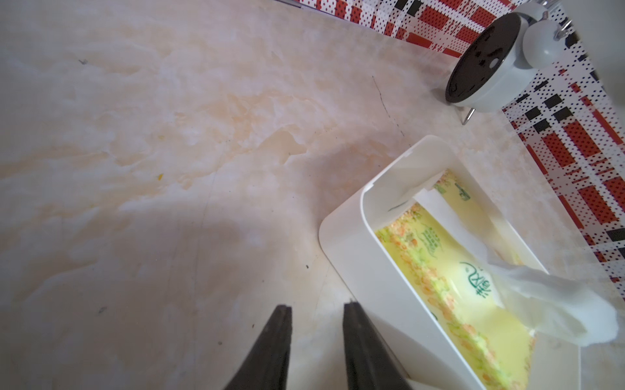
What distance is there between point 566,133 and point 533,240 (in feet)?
0.949

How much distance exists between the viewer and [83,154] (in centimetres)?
12.9

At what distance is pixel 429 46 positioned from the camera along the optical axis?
46.3 cm

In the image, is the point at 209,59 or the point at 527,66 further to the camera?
the point at 527,66

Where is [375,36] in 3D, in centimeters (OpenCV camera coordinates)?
(9.6, -23.5, 35.1)

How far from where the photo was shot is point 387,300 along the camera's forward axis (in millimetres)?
136

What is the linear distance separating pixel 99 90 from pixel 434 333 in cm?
25.1

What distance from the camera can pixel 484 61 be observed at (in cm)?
31.0

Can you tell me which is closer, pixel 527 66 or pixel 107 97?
pixel 107 97

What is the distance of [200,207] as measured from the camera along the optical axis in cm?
14.4

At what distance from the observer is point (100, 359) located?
10.1 centimetres

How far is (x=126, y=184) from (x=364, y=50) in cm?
32.3

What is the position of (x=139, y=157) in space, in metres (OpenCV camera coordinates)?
(-0.113, -0.021, 0.140)

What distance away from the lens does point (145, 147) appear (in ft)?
0.474

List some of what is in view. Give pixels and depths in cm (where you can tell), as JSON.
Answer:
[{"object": "tissue box", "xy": [352, 242], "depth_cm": 13.7}, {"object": "white sheet", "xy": [557, 304]}, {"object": "yellow flowered pack", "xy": [450, 270], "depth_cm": 15.1}, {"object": "alarm clock", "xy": [487, 60], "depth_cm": 30.5}]

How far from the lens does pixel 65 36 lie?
15.0cm

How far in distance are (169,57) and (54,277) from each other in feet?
0.523

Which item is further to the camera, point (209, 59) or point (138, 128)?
point (209, 59)
